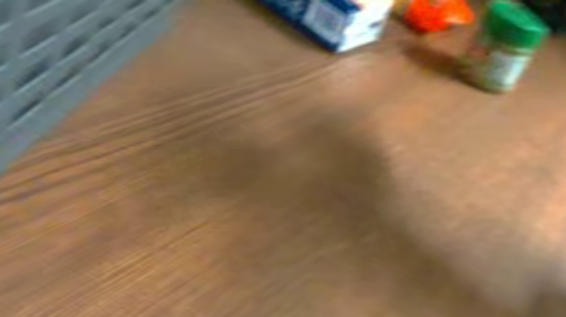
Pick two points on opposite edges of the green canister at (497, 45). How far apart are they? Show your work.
True size ≈ 6.1 cm
Endpoints: (478, 33), (526, 63)
Size in the image = √((526 - 478)² + (63 - 33)²) = 57 px
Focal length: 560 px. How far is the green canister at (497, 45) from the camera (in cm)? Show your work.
Distance from the camera = focal length · true size / size in the image = 560 · 6.1 / 57 = 59.9 cm
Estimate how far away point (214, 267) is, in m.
0.315
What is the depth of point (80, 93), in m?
0.371
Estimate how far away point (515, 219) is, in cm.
44.9
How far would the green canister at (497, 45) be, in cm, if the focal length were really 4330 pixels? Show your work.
Distance from the camera = focal length · true size / size in the image = 4330 · 6.1 / 57 = 463.4 cm
